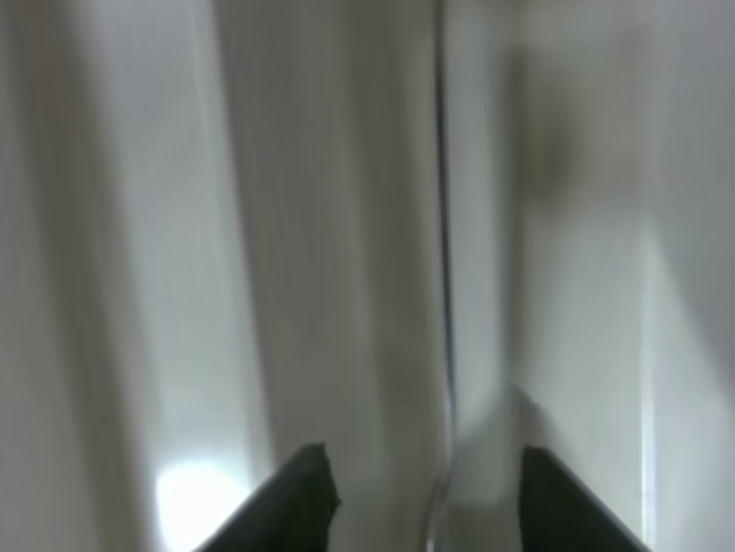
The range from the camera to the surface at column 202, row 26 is 0.157 meters.
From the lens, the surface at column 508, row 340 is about 0.149 meters away.
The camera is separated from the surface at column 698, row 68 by 0.124 meters.
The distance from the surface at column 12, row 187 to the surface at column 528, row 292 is 0.155 meters.
